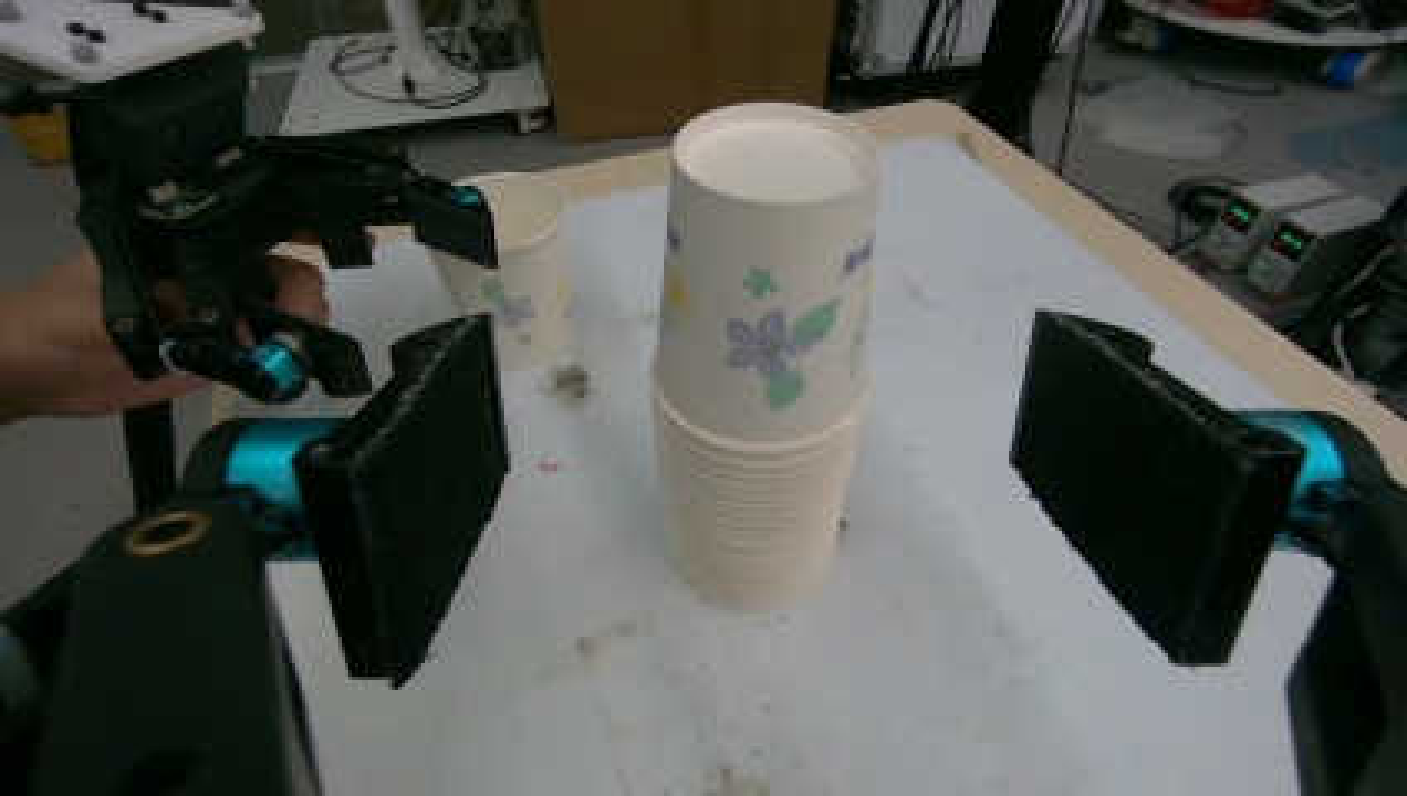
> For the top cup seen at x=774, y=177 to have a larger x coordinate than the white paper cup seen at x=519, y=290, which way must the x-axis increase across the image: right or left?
right
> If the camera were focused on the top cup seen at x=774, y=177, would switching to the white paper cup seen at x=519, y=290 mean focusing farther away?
yes
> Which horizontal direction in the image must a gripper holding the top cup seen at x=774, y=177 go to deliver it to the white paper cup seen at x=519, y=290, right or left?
left
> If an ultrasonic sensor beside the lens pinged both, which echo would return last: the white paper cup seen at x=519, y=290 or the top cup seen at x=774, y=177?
the white paper cup
